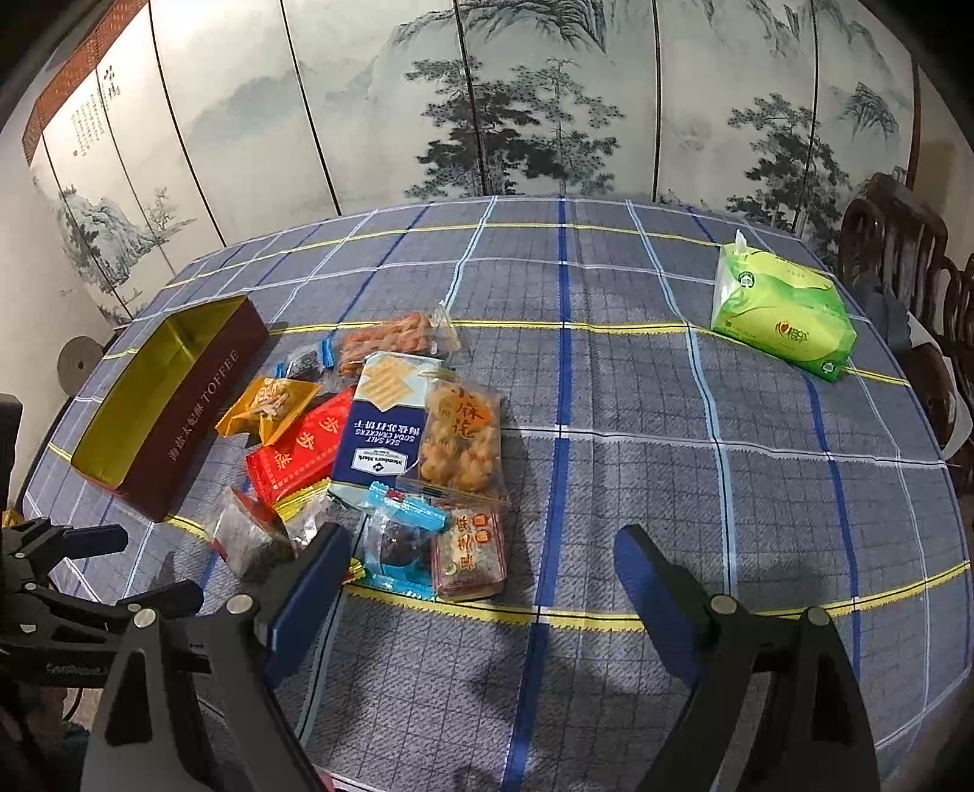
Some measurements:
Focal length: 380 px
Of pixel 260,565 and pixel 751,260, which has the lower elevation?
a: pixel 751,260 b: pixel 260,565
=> b
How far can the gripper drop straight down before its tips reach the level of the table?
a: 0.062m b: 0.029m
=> a
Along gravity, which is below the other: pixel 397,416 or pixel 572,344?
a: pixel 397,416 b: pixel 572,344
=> b
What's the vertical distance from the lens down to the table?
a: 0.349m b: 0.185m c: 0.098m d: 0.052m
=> b
